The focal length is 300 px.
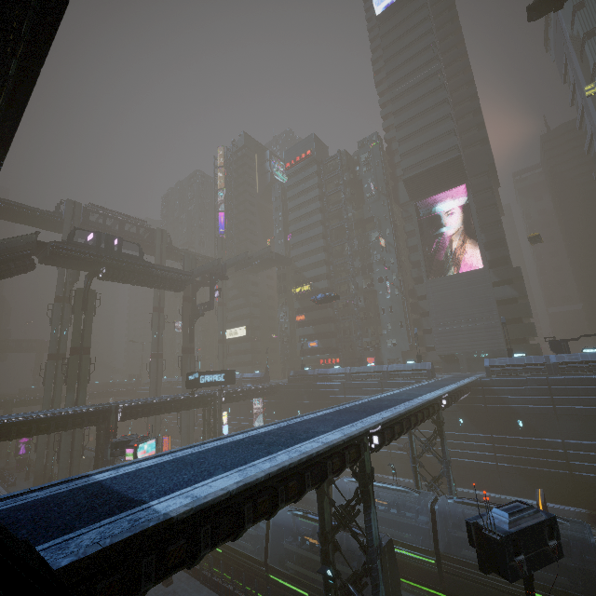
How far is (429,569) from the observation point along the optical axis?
1983cm

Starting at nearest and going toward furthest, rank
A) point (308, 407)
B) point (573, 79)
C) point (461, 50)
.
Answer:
point (308, 407), point (461, 50), point (573, 79)

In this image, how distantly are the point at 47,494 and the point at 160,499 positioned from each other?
3190mm

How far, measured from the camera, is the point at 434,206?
2517 inches

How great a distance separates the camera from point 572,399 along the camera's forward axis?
29.2m

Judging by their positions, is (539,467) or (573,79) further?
(573,79)

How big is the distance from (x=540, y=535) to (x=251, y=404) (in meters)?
51.1

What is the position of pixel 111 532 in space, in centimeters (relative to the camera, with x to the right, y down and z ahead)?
(-329, 413, 526)

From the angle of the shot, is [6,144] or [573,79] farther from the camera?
[573,79]

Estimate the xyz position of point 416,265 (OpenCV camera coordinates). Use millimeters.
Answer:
(21902, -5926, 54969)

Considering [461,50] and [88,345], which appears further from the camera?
[461,50]

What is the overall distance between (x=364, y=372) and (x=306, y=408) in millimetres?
11982

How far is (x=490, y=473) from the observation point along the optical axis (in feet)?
107

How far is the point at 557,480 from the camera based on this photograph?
29250 millimetres

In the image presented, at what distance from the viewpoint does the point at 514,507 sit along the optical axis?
33.2 ft

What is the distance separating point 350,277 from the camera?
58969mm

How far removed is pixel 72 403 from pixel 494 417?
1983 inches

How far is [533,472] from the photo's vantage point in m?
30.3

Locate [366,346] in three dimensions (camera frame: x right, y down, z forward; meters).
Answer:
(13.31, 9.51, 57.97)

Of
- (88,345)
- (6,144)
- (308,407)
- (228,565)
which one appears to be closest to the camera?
(6,144)

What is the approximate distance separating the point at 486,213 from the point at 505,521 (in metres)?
50.9

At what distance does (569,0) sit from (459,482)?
78394 mm

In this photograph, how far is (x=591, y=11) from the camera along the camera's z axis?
157 feet
